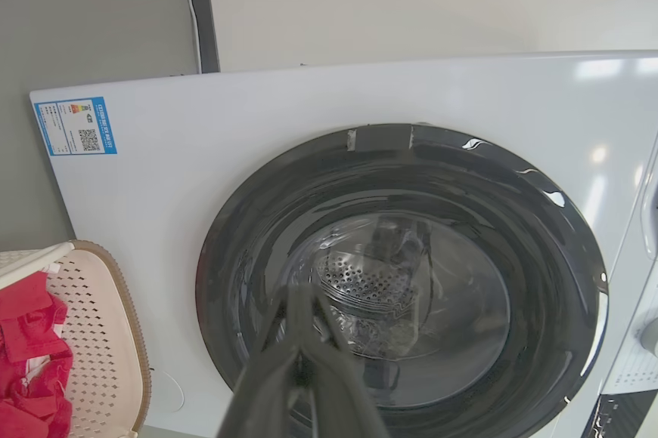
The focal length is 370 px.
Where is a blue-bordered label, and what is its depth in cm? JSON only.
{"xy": [74, 120], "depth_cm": 44.8}
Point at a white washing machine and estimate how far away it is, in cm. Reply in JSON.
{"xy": [504, 198], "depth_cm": 36.4}
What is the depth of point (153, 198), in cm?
47.5
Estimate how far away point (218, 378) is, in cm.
60.4
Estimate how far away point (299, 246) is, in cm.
46.6
